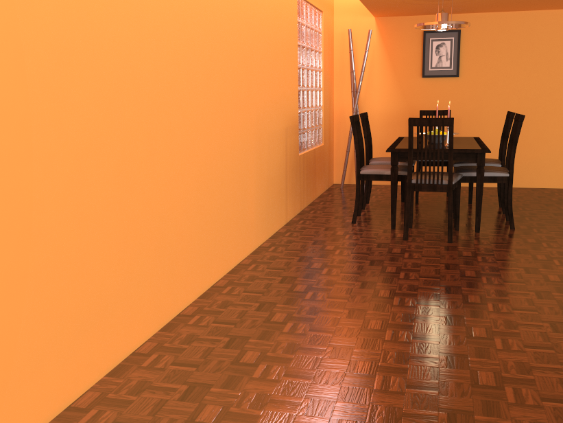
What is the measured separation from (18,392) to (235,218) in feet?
6.16

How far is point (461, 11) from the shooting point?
19.1ft

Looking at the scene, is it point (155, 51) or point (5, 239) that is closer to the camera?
point (5, 239)

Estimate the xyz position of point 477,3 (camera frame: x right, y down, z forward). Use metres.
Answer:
(1.71, -1.81, 5.29)

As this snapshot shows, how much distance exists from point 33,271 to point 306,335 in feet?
3.68

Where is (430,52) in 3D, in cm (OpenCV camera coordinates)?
(150, -159, 610)

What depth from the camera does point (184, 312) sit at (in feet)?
8.98

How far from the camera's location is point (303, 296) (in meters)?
2.93

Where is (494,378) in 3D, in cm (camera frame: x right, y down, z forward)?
(72, 57, 205)

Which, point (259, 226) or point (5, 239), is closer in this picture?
point (5, 239)

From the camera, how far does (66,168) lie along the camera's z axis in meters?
1.88

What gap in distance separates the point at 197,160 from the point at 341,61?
385 cm

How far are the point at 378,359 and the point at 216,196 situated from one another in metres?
1.31

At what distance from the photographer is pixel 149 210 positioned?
2424 millimetres

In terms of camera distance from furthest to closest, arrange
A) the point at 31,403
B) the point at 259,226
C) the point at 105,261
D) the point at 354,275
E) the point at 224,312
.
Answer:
the point at 259,226 → the point at 354,275 → the point at 224,312 → the point at 105,261 → the point at 31,403

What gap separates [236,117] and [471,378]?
1957 mm

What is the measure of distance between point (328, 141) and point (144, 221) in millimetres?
4061

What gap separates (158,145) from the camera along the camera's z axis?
8.15 feet

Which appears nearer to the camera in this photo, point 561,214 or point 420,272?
point 420,272

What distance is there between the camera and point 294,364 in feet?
7.18

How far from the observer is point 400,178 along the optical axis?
4.40m

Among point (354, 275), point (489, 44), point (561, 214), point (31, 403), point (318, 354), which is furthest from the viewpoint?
point (489, 44)

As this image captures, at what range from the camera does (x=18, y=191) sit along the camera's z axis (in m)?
1.67
